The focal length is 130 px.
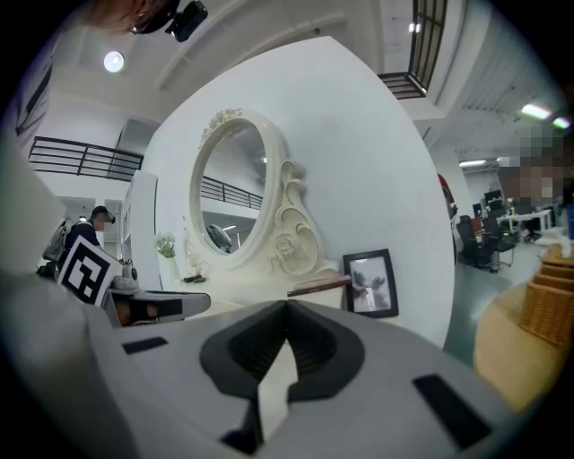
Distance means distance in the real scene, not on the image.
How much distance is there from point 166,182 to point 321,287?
105.3 cm

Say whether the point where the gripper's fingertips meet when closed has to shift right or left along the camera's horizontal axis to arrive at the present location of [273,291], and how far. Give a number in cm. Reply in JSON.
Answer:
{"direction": "left", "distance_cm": 2.8}

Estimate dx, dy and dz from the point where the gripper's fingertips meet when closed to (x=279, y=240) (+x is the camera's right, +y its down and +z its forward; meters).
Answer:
(-0.018, -0.029, 0.239)

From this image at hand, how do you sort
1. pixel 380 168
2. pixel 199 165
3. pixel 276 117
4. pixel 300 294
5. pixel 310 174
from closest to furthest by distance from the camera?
1. pixel 300 294
2. pixel 380 168
3. pixel 310 174
4. pixel 276 117
5. pixel 199 165

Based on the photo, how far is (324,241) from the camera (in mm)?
351

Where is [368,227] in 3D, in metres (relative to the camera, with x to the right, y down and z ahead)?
(0.194, -0.010, 0.305)

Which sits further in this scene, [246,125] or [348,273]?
[246,125]

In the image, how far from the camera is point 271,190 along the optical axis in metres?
0.358

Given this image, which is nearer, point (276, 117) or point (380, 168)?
point (380, 168)

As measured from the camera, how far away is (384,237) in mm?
287

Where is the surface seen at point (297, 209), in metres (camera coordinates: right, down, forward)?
(0.020, -0.055, 0.335)

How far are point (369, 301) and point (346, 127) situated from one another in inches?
18.35

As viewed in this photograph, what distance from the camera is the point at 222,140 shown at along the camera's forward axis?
1.749 ft

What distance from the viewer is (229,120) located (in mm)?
453

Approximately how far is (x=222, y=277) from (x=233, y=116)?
25.77 inches

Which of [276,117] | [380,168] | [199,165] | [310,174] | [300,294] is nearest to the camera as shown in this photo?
[300,294]

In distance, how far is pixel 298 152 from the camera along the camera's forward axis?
38.5 centimetres

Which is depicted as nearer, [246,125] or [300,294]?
[300,294]

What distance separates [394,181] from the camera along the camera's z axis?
0.906 ft

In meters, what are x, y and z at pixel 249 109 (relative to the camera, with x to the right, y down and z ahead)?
(-0.153, -0.472, 0.409)

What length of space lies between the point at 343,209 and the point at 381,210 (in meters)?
0.094

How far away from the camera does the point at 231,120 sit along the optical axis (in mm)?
452

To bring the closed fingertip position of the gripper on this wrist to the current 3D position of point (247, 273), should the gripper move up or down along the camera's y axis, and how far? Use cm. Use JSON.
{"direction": "down", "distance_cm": 8.4}

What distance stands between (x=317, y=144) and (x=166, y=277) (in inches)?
36.24

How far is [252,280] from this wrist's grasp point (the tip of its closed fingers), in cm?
33.5

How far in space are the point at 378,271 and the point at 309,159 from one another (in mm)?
352

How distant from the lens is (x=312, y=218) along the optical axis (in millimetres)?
366
